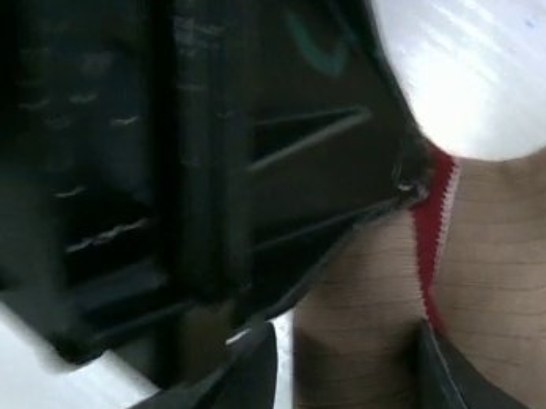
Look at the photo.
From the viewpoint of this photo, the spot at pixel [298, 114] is 10.5 cm away.
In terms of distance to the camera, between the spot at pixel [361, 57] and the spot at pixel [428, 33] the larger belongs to the spot at pixel [428, 33].
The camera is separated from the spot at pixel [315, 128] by 10.8 cm.
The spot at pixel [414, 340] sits 14.4 cm from the camera.
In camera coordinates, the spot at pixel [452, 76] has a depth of 16.4 cm.
